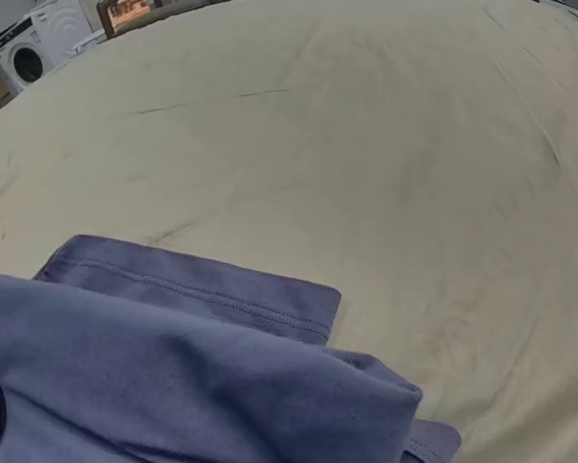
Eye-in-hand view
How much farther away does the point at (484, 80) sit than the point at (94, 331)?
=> 157 millimetres
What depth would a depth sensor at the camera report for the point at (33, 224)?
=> 242 millimetres
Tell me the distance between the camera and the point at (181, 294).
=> 151 millimetres
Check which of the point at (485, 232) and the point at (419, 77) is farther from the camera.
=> The point at (419, 77)
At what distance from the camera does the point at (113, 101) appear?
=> 398 millimetres
